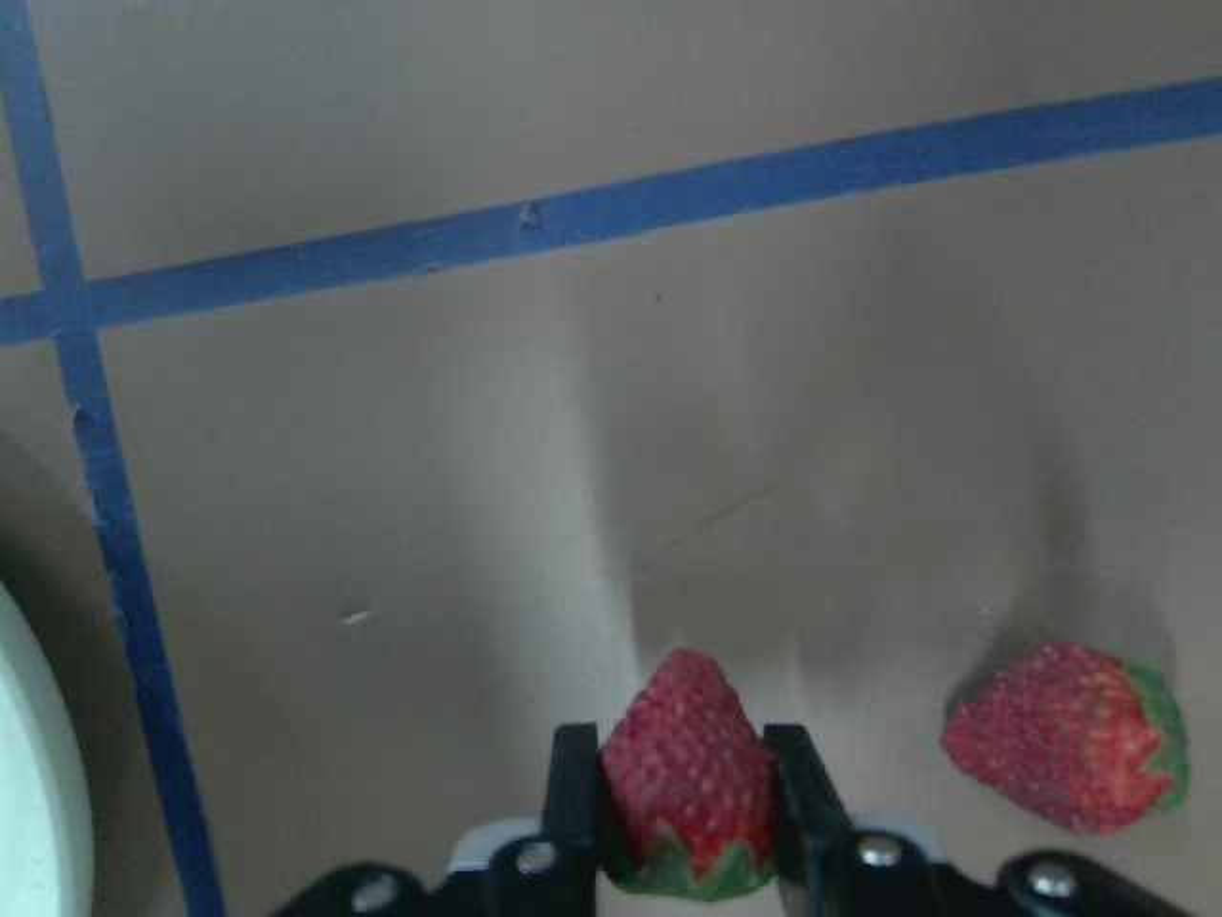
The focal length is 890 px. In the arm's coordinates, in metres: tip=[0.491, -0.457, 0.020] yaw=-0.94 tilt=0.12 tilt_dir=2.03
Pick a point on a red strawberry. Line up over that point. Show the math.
Red strawberry: pixel (688, 768)
Spot straight below the gripper: (680, 780)
Error right in the image ≈ 0.003 m
Error up in the image ≈ 0.010 m
Image right, in the arm's axes = (cos(yaw), sin(yaw)) = (cos(-0.94), sin(-0.94)) = (0.590, -0.808)
Image up, in the arm's axes = (-sin(yaw), cos(yaw)) = (0.808, 0.590)
Move = error right × image right + error up × image up = 0.003 × (0.590, -0.808) + 0.010 × (0.808, 0.590) = (0.010, 0.003) m
Goal = tip + move = (0.491, -0.457) + (0.010, 0.003) = (0.501, -0.454) m
Length of the move = √(0.010² + 0.003²) = 0.010 m
Lined up before moving (within 0.02 m)? 0.010 < 0.02, so yes
